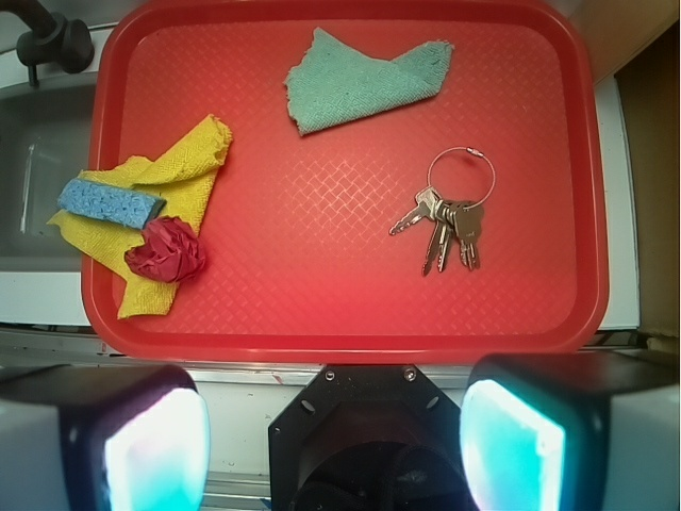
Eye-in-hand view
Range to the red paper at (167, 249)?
23.8cm.
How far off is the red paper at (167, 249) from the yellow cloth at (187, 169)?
6.4cm.
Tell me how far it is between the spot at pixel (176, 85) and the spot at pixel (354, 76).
15.1cm.
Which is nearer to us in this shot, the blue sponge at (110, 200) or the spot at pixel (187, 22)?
The blue sponge at (110, 200).
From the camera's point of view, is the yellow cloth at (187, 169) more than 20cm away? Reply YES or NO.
YES.
